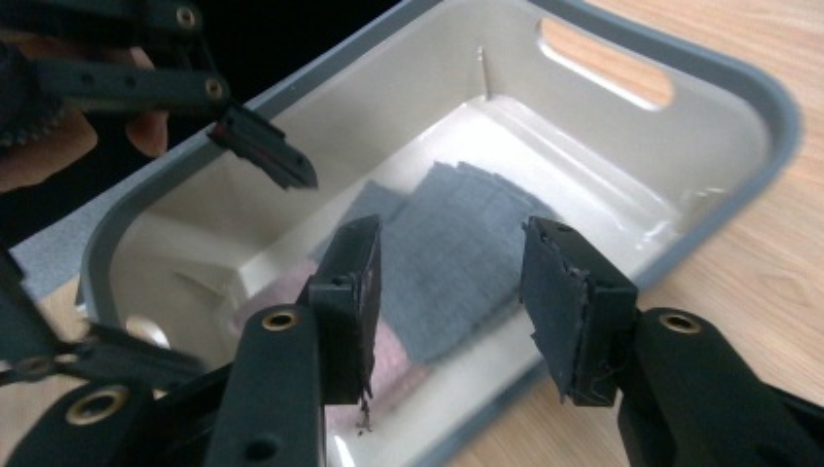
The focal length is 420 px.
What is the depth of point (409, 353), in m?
0.193
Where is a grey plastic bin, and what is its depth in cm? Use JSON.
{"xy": [444, 86], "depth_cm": 28.7}
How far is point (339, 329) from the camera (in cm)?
7.5
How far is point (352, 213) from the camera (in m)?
0.248
